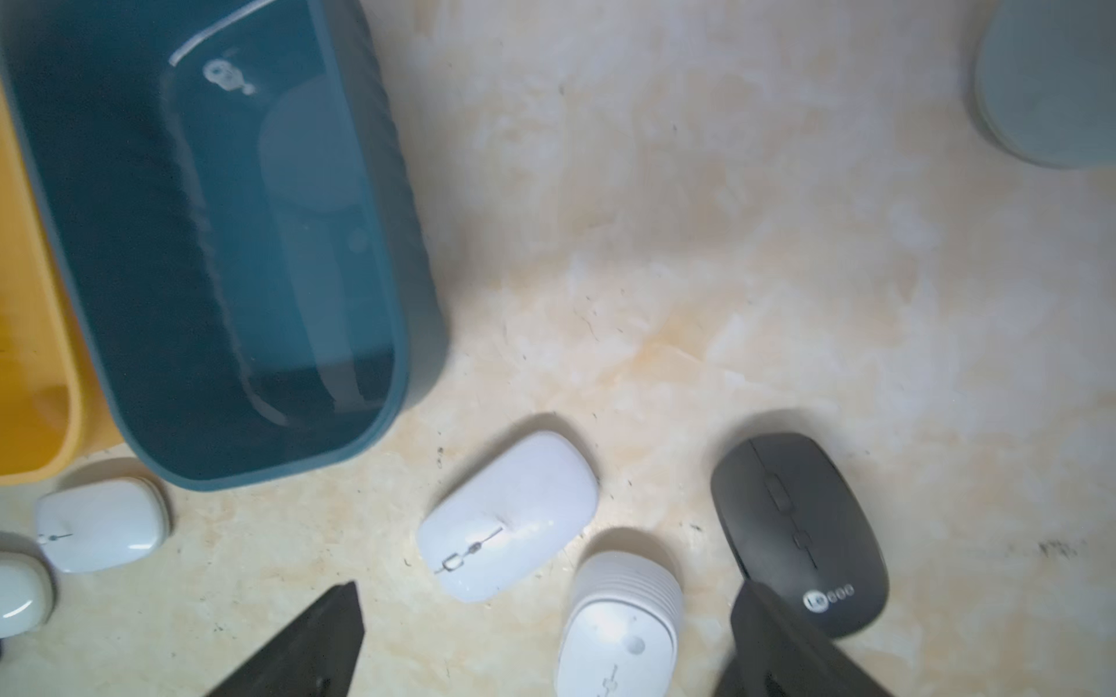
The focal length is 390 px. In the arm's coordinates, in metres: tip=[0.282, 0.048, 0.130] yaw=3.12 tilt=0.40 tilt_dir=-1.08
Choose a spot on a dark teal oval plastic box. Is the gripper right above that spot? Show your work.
Dark teal oval plastic box: pixel (203, 117)
Going straight down, the gripper lands at: (597, 439)
Gap right in the image: about -0.226 m
Gap up in the image: about 0.166 m
Image right, in the arm's axes = (cos(yaw), sin(yaw)) = (cos(3.12), sin(3.12)) = (-1.000, 0.022)
Image up, in the arm's axes = (-sin(yaw), cos(yaw)) = (-0.022, -1.000)
Move = gap right * image right + gap up * image up = -0.226 * (-1.000, 0.022) + 0.166 * (-0.022, -1.000) = (0.222, -0.171) m
Target = tip + move = (0.282, 0.048) + (0.222, -0.171) = (0.504, -0.123) m
Length of the move = sqrt(0.222^2 + (-0.171)^2) = 0.280 m
Lined up (within 0.02 m)? 0.280 >= 0.02, so no
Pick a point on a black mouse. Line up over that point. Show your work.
Black mouse: pixel (804, 545)
Going straight down, the gripper lands at: (597, 439)
Gap right in the image: about 0.095 m
Gap up in the image: about -0.033 m
Image right, in the arm's axes = (cos(yaw), sin(yaw)) = (cos(3.12), sin(3.12)) = (-1.000, 0.022)
Image up, in the arm's axes = (-sin(yaw), cos(yaw)) = (-0.022, -1.000)
Move = gap right * image right + gap up * image up = 0.095 * (-1.000, 0.022) + (-0.033) * (-0.022, -1.000) = (-0.094, 0.035) m
Target = tip + move = (0.282, 0.048) + (-0.094, 0.035) = (0.188, 0.083) m
Length of the move = sqrt((-0.094)^2 + 0.035^2) = 0.100 m
Lined up to begin with (within 0.02 m)? 0.100 >= 0.02, so no
